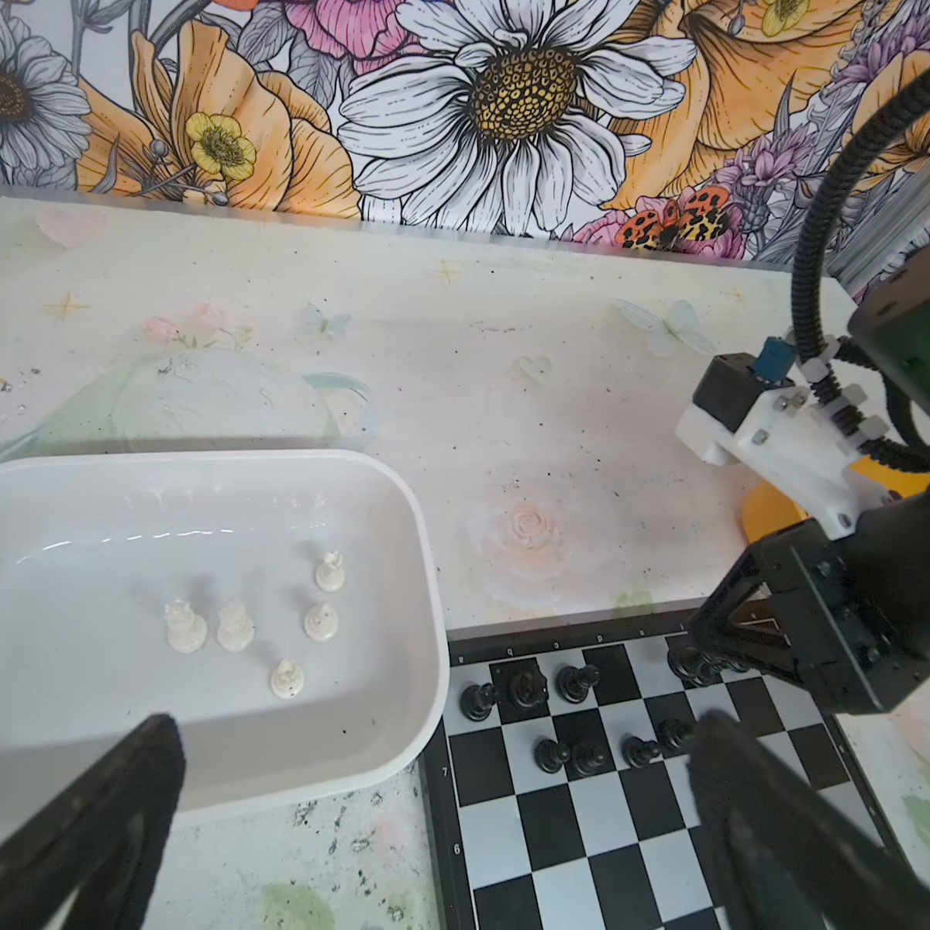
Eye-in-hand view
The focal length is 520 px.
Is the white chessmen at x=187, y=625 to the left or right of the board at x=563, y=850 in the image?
Left
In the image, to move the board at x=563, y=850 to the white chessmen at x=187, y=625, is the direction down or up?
Up
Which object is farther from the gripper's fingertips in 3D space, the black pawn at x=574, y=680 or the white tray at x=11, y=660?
The white tray
